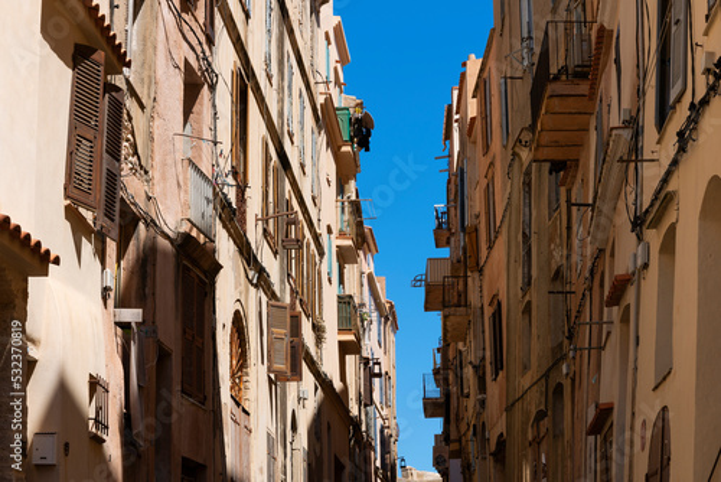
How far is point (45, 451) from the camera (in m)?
11.656
